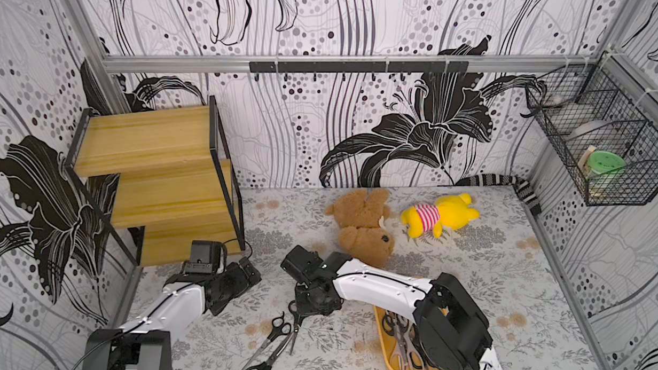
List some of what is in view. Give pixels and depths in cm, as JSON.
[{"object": "yellow plush toy", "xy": [417, 220], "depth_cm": 107.3}, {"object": "wooden shelf black frame", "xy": [176, 199], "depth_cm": 98.8}]
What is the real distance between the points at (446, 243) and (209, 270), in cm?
67.4
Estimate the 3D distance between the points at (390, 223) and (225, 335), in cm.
55.3
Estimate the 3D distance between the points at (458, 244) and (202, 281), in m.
0.729
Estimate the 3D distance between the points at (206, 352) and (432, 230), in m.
0.665
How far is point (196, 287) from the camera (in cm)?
64.5
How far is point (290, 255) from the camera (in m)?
0.789
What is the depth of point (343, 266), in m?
0.713
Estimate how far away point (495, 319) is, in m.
0.954
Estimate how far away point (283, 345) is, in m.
0.913
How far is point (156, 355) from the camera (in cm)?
46.1
